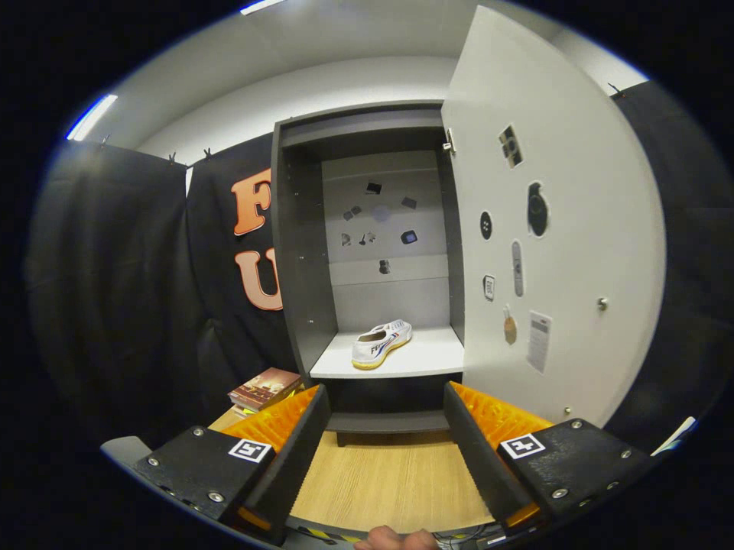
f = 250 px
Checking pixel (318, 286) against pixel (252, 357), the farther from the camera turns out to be pixel (252, 357).
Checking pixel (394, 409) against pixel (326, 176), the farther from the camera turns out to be pixel (326, 176).
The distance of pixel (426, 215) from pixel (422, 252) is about 13.5cm.
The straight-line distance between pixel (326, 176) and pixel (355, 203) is 15.7cm.
